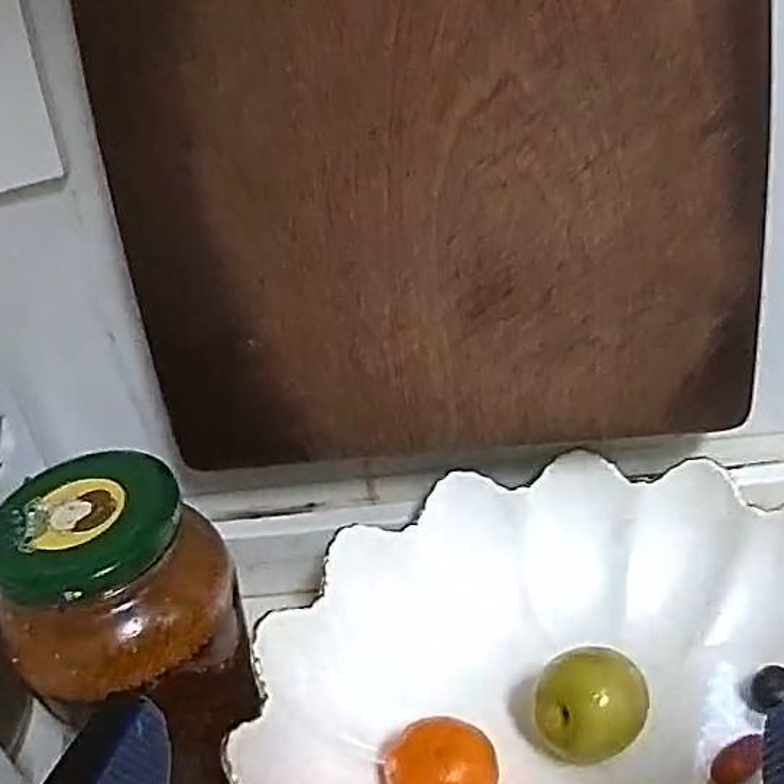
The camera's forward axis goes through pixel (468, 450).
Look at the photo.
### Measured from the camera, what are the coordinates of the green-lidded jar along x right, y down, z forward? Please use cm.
(-12.6, 4.9, 30.2)

